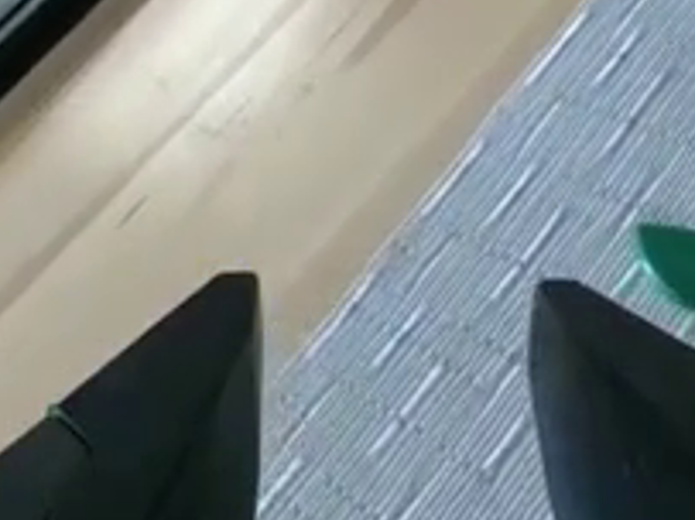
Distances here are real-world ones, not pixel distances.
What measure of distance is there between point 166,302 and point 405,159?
0.297ft

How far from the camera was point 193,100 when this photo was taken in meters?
0.41

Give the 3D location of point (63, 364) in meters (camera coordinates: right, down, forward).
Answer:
(-0.093, 0.033, 0.365)

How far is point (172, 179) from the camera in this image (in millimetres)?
392

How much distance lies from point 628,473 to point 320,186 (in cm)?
28.3

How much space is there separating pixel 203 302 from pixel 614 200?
0.23m

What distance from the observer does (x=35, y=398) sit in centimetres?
36.2

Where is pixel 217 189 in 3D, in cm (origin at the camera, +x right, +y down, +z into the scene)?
(-4.5, -2.5, 38.2)

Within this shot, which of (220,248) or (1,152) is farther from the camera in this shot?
(1,152)

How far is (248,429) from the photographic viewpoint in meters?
0.10

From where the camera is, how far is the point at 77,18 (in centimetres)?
46.8

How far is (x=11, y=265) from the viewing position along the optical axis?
1.316 ft

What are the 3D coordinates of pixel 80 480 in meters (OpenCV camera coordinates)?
(-0.016, 0.013, 0.067)

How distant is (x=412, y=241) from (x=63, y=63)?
19.9 centimetres

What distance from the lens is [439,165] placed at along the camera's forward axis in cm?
34.9

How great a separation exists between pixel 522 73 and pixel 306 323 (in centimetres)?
10.6

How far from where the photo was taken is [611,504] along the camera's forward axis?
0.291ft

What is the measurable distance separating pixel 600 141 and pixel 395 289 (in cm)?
7.5

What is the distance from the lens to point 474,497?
28.7 centimetres
